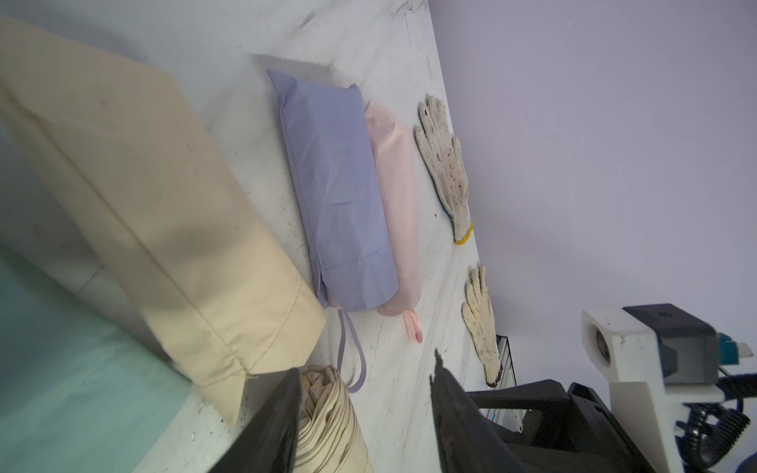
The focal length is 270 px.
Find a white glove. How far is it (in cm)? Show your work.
Position in the image: (437, 143)
Edge pixels: (422, 102), (472, 229)
Span in pixels = sqrt((472 - 422)^2 + (229 - 102)^2) = 136 px
True span ≈ 22.7 cm
Distance from the camera = focal length * true span / span in pixels = 270 * 22.7 / 136 = 45.1 cm
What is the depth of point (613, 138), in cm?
42.3
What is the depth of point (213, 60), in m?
0.17
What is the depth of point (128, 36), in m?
0.13
